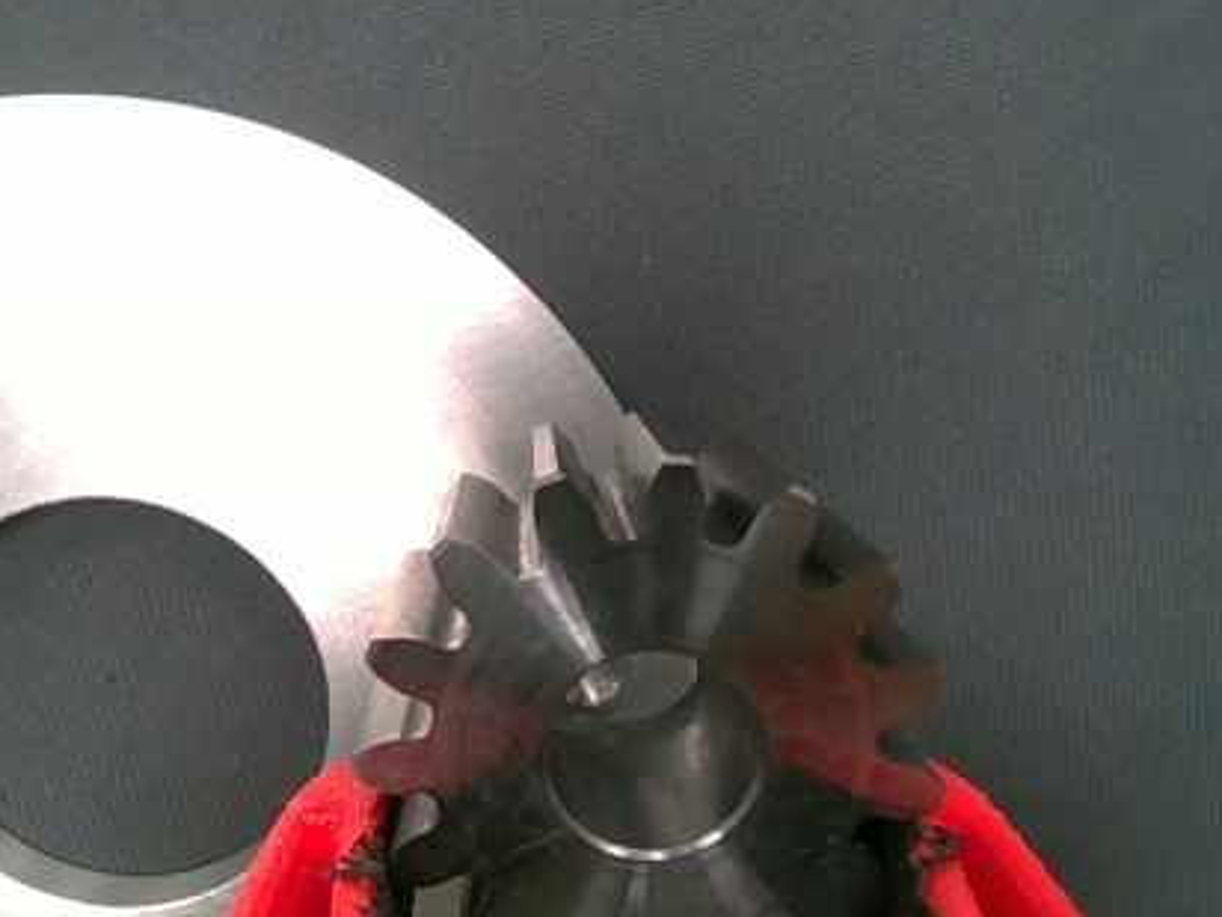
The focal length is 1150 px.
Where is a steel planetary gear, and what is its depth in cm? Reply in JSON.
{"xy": [659, 657], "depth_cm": 8.4}
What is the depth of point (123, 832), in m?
0.142
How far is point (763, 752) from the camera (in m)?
0.080
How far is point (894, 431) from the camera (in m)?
0.137
